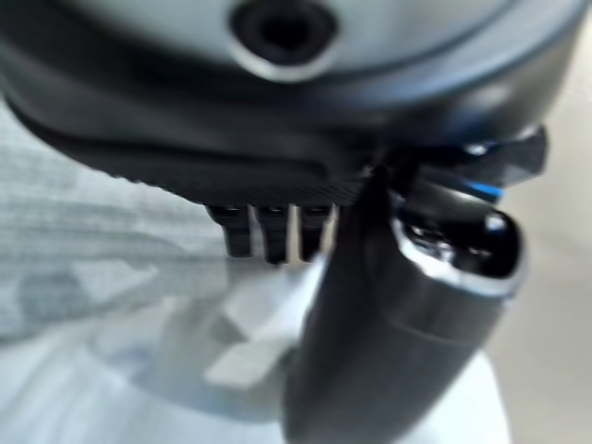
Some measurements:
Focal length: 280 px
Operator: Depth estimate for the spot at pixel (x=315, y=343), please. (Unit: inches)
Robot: 3.3 inches.
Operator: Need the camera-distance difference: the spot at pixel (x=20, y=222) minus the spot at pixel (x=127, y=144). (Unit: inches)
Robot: 3.5 inches.
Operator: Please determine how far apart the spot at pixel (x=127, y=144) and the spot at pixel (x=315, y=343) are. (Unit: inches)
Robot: 2.8 inches.
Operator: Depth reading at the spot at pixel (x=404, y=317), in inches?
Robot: 2.4 inches.
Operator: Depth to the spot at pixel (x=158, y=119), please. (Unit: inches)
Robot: 2.4 inches.
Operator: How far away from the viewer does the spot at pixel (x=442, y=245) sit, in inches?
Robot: 2.4 inches.
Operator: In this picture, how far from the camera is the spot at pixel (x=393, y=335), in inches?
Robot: 2.5 inches.
